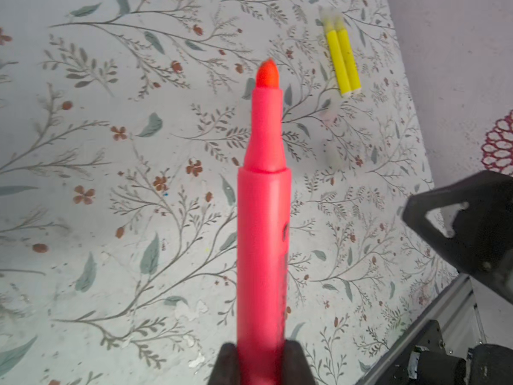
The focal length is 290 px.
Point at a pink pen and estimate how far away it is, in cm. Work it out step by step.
Location: (265, 177)
Opposite edges: (237, 255), (287, 256)
Apparent size = sqrt((287 - 237)^2 + (256 - 255)^2) = 50 px
Real size: about 1.4 cm
Depth = focal length * real size / apparent size = 290 * 1.4 / 50 = 8.1 cm
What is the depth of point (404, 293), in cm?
46.3
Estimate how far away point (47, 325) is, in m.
0.188
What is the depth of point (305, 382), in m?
0.072
